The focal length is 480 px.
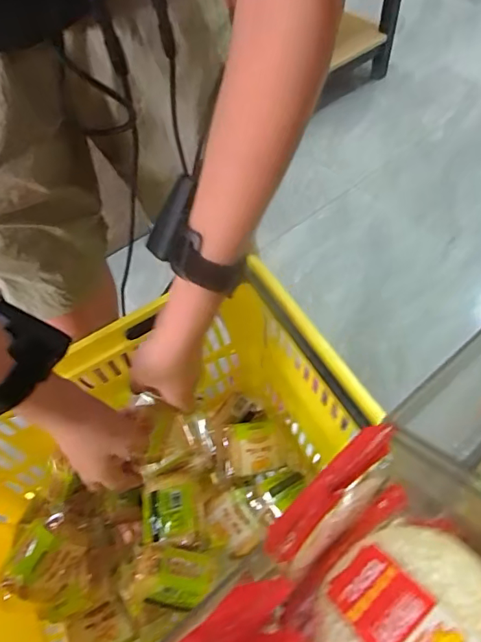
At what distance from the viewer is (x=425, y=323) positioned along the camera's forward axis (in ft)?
3.60

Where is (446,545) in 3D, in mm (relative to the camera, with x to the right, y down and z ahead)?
(85, 92, 200)

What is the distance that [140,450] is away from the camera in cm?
44.8

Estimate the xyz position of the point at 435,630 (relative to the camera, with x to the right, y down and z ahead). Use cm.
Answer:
(7.1, 11.2, 17.6)

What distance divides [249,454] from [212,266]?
11.56 inches

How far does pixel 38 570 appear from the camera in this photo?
1.511ft

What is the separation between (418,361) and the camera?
3.530ft

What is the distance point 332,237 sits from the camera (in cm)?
125.8

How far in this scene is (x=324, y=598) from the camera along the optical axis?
21.4 centimetres

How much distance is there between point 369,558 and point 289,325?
0.911 ft

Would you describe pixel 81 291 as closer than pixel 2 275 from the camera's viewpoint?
No

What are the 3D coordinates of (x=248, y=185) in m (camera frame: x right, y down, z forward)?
(0.005, -0.083, 0.297)

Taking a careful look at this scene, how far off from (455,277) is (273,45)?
3.280ft

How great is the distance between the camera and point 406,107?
1.55 meters

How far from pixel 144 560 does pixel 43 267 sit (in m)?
0.30

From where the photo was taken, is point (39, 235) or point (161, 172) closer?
point (39, 235)

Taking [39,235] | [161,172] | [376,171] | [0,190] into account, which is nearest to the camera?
[0,190]

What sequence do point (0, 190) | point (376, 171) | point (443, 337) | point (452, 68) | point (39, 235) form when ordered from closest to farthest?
point (0, 190) < point (39, 235) < point (443, 337) < point (376, 171) < point (452, 68)

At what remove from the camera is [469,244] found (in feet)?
3.90

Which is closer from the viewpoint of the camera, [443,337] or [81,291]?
[81,291]

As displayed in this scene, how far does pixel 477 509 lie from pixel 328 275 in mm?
1023

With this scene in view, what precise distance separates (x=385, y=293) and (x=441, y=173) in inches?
18.79

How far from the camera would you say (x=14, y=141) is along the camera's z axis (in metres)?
0.41
